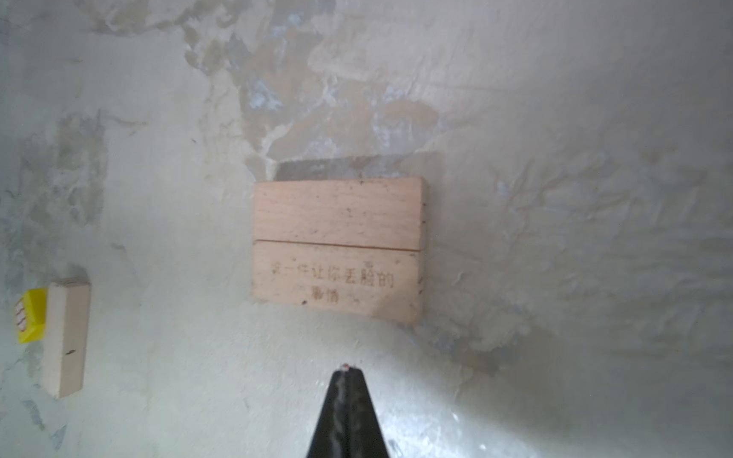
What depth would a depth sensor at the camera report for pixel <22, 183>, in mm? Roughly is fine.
238
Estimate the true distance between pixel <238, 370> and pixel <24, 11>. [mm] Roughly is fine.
369
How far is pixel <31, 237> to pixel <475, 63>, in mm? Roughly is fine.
361
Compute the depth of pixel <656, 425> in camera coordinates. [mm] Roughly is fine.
94
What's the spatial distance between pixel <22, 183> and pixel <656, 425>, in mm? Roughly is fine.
434
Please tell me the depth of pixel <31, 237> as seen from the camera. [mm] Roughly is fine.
231
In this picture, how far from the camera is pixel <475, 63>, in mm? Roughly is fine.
111
